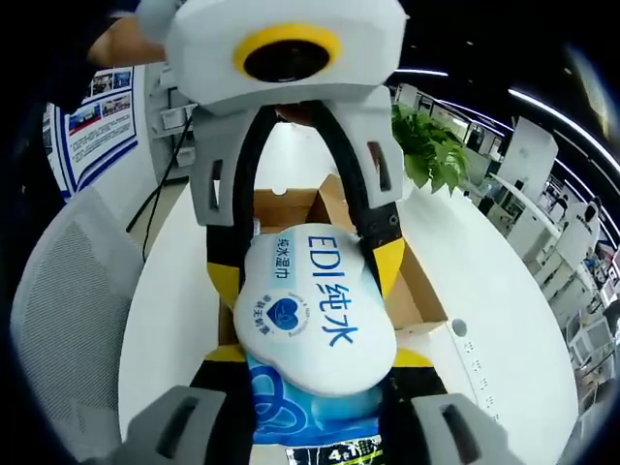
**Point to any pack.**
x=310, y=325

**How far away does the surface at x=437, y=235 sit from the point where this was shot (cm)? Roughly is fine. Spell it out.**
Fifty centimetres

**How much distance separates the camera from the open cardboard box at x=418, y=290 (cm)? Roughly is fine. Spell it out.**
Thirty-two centimetres

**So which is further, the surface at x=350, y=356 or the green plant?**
The green plant

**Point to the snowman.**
Snowman not found

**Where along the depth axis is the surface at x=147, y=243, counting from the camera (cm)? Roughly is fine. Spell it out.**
One hundred twenty-seven centimetres

